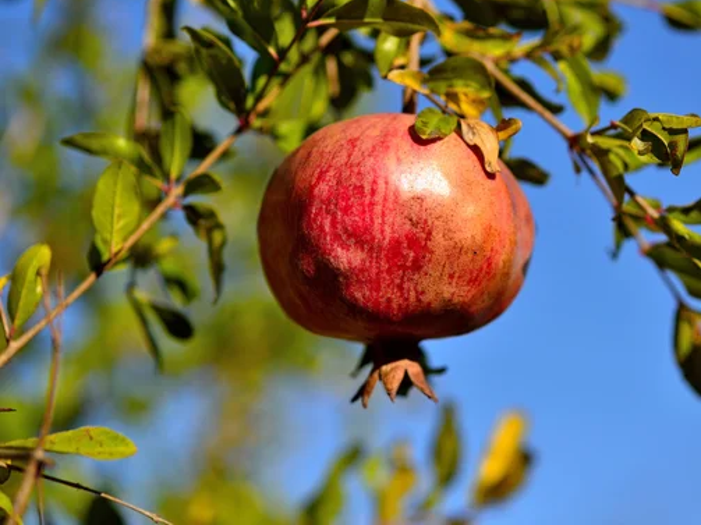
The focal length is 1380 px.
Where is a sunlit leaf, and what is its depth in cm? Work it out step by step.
Pixel: (381, 16)
Edges: (325, 13), (435, 21)
Apparent size = √((435 - 325)² + (21 - 13)²) = 110 px
Actual size ≈ 3.6 cm
Distance from the camera = focal length · actual size / apparent size = 1380 · 3.6 / 110 = 45.2 cm
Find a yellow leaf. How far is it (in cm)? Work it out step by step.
Pixel: (503, 461)
Edges: (487, 504), (520, 412)
Apparent size = √((520 - 487)² + (504 - 412)²) = 98 px
Actual size ≈ 4.5 cm
Distance from the camera = focal length · actual size / apparent size = 1380 · 4.5 / 98 = 63.4 cm
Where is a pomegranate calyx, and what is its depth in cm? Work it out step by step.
Pixel: (395, 371)
Edges: (353, 375), (445, 368)
Apparent size = √((445 - 353)² + (375 - 368)²) = 92 px
Actual size ≈ 3.1 cm
Distance from the camera = focal length · actual size / apparent size = 1380 · 3.1 / 92 = 46.5 cm
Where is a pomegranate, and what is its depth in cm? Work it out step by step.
Pixel: (392, 241)
Edges: (264, 202), (523, 277)
Apparent size = √((523 - 264)² + (277 - 202)²) = 270 px
Actual size ≈ 8.5 cm
Distance from the camera = focal length · actual size / apparent size = 1380 · 8.5 / 270 = 43.4 cm
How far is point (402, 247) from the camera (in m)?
0.426
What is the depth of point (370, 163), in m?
0.430
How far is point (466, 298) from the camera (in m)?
0.443
